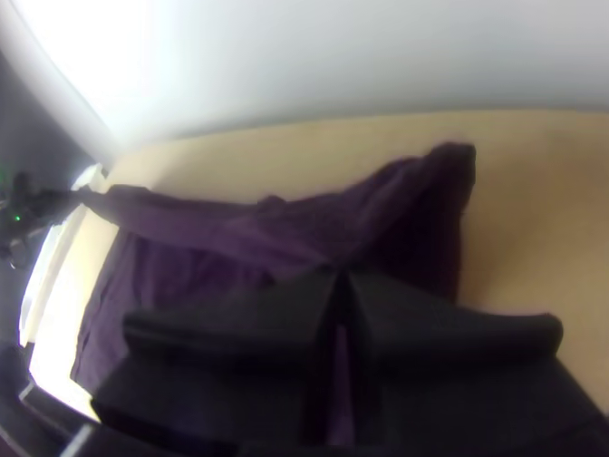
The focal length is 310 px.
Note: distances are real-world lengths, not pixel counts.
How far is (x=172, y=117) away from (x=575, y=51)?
849 mm

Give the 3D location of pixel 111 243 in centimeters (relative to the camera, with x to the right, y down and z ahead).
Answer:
(-35.1, 3.8, 48.7)

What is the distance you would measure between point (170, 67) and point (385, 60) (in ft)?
1.490

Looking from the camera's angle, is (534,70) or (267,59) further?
(267,59)

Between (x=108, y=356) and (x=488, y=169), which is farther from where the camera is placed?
(x=108, y=356)

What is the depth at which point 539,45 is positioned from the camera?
10.12 inches

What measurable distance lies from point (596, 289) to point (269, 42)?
1.714ft

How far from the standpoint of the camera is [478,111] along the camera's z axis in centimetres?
28.5

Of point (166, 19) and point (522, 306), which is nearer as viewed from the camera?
point (522, 306)

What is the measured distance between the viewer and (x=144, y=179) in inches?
21.65

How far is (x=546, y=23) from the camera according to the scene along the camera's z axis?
22.7 cm

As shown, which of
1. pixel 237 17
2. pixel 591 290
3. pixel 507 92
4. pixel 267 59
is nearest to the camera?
pixel 591 290

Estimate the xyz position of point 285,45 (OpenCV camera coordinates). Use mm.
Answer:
(-36, -280, 423)

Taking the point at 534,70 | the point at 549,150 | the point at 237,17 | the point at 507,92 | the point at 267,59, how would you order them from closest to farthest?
the point at 549,150 < the point at 534,70 < the point at 507,92 < the point at 237,17 < the point at 267,59

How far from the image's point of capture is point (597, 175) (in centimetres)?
18.6

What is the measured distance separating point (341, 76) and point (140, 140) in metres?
0.767

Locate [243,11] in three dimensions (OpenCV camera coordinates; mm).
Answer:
(-106, -326, 388)

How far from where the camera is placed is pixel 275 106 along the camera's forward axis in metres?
0.553

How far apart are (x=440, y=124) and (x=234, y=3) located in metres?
0.359

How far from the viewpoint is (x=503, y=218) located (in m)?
0.222

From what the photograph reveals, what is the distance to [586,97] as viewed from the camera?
272 millimetres

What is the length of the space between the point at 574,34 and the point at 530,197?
24.9 centimetres

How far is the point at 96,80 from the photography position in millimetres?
709
